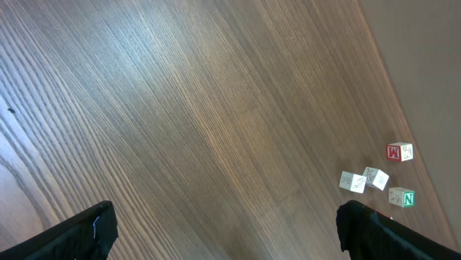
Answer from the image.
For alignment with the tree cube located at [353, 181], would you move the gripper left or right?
right

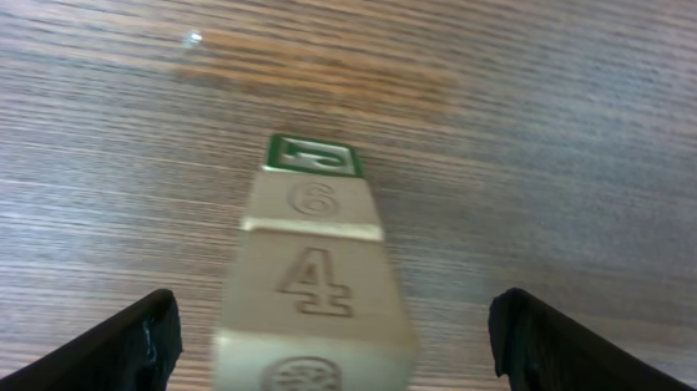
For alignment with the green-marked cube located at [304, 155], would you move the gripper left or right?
left

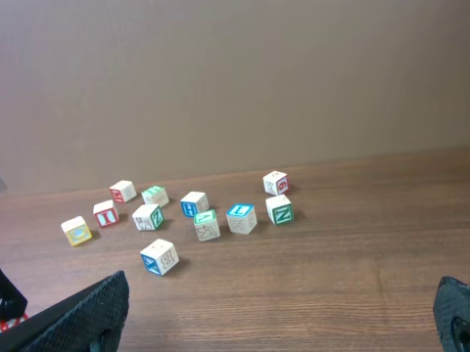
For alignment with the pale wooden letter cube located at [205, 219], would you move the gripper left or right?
left

